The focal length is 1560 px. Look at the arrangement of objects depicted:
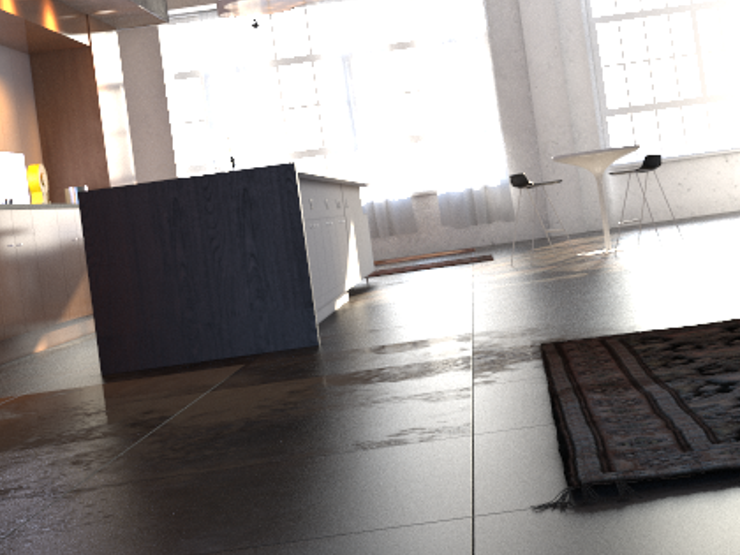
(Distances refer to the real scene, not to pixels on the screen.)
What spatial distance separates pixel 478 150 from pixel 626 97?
226cm

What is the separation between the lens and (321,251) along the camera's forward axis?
10.1 metres

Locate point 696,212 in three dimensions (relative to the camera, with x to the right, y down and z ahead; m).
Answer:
(4.61, -0.91, 21.75)

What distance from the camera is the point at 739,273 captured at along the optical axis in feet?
29.6

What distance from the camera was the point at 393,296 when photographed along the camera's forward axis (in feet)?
38.8

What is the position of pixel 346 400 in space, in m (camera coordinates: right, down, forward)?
(-0.08, 0.43, 5.51)

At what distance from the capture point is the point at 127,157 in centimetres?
1462

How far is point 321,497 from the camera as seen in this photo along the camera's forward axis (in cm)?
365

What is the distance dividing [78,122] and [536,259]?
4426 millimetres

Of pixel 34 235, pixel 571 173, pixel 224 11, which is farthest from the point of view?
pixel 571 173

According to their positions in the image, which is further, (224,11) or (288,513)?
(224,11)

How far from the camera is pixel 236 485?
13.2ft

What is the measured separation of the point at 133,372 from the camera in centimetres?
813

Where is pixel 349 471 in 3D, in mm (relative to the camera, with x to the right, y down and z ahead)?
(-47, 484, 3968)

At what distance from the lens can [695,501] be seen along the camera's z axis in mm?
2996

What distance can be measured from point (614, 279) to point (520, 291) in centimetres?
62

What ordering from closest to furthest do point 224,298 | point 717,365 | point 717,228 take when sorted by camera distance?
1. point 717,365
2. point 224,298
3. point 717,228

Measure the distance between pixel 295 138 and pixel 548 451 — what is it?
60.4 feet

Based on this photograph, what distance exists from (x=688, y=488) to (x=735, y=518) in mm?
326

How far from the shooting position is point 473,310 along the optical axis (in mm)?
9087

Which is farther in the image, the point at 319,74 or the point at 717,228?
the point at 319,74

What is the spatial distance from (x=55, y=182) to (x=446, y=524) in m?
11.1

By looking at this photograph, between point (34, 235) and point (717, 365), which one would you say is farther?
point (34, 235)
